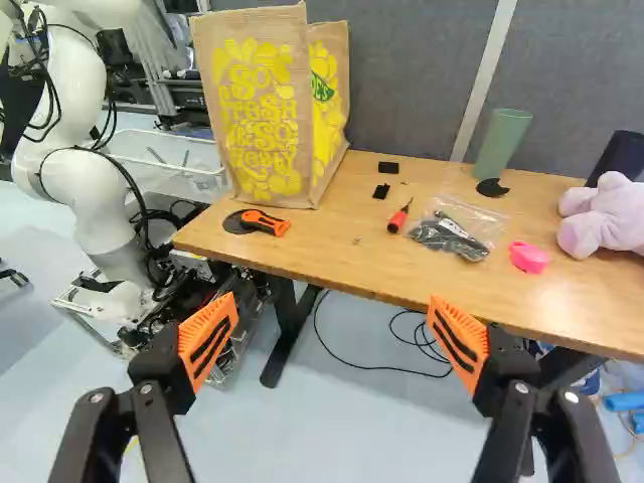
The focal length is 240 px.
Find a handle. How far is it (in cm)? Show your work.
Location: (254, 218)
Endpoints: (241, 215), (287, 229)
Size in the image = sqrt((287 - 241)^2 + (229 - 215)^2) = 48 px
Physical size: about 9.9 cm
Distance = focal length * physical size / size in the image = 240 * 9.9 / 48 = 49.5 cm
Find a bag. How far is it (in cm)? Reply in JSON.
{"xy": [274, 69], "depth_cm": 40.6}
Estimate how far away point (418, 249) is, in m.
0.45
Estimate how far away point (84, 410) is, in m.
0.10
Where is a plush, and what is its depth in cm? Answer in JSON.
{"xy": [602, 215], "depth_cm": 41.1}
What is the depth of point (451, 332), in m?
0.15
